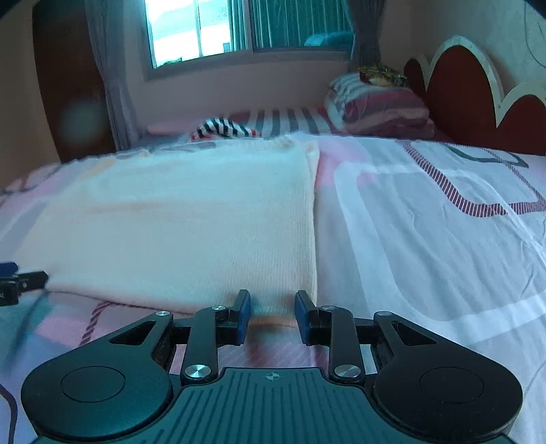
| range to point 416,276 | 16.4 cm |
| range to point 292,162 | 29.4 cm |
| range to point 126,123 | 161.8 cm |
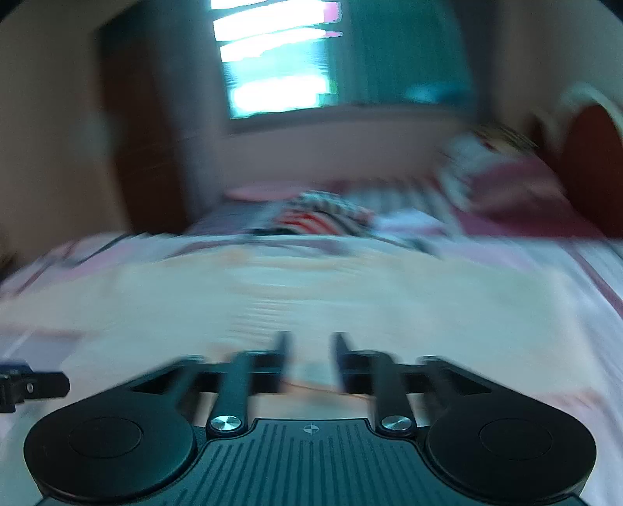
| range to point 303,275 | 26.9 cm |
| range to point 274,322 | 21.4 cm |
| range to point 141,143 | 184.1 cm |
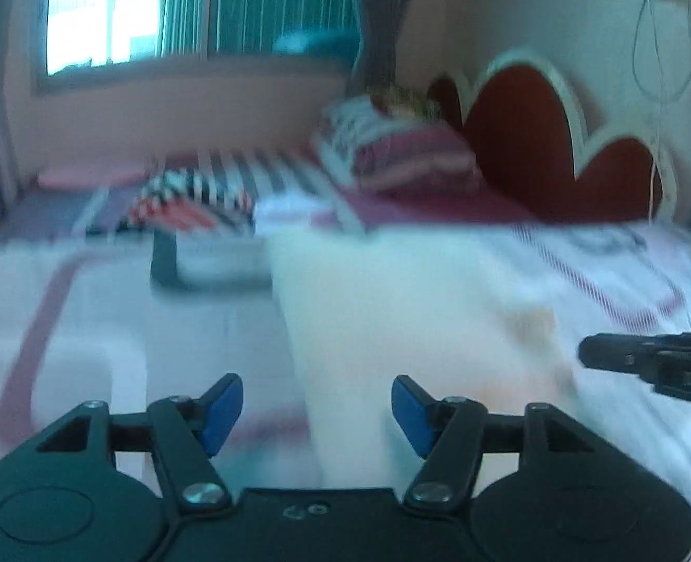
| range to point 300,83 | 169.7 cm |
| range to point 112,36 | 138.5 cm |
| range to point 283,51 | 167.4 cm |
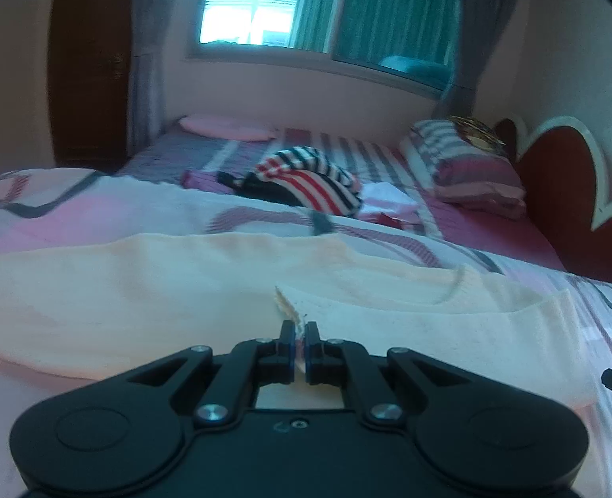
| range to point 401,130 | 166.2 cm |
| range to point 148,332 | 17.5 cm |
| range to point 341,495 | 3.7 cm |
